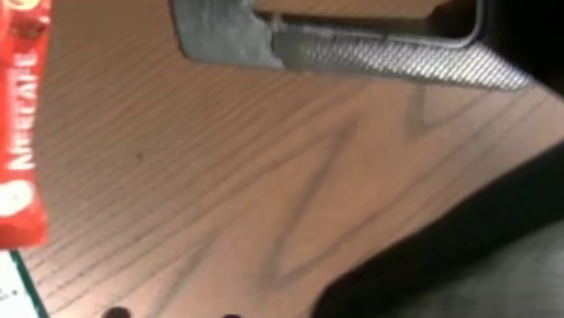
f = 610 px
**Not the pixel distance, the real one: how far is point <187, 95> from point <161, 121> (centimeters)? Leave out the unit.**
2

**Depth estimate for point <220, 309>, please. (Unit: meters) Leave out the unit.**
0.32

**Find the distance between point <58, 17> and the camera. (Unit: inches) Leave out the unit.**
10

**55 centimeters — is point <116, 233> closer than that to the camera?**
yes

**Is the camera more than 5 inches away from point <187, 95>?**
yes

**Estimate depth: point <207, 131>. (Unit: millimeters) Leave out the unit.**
300

